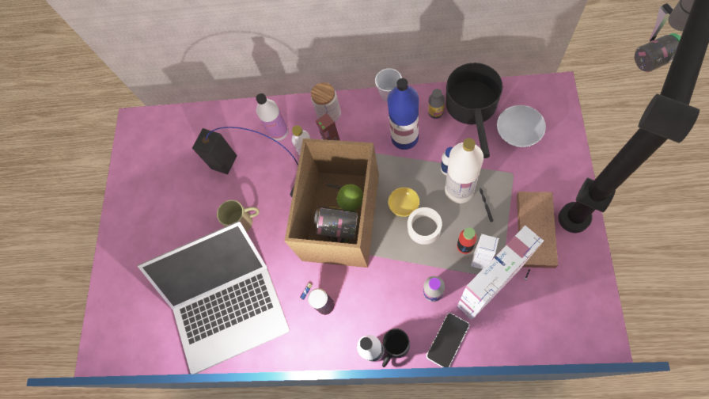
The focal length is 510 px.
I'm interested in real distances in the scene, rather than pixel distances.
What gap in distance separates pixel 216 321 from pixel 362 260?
466 mm

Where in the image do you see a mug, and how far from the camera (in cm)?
[395,344], 141.1 cm

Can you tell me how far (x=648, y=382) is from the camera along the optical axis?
196.6 centimetres

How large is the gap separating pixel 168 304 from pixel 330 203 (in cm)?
56.3

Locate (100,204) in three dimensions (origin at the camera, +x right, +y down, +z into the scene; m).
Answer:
(-1.262, 0.026, 2.520)

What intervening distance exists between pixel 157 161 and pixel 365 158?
737 millimetres

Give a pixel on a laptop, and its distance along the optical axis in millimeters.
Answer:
(218, 296), 1509 millimeters

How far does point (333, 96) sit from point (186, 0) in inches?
20.05

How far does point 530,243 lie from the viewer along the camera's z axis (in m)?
1.17

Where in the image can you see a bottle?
[436, 104]

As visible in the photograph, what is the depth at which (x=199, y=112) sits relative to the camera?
1.76 metres

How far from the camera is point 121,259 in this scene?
5.255 feet

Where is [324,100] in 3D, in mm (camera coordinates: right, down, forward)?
(-94, -307, 1569)

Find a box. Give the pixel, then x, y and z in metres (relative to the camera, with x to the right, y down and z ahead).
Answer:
(327, 128), at (-0.080, -0.207, 1.483)

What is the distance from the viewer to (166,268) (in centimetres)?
143.3

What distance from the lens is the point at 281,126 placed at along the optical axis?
1.63m

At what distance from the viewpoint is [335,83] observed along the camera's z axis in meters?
1.90

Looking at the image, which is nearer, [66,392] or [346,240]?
[346,240]

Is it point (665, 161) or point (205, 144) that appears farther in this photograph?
point (665, 161)

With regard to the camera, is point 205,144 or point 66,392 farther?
point 66,392

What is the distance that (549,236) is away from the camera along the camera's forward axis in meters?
1.44
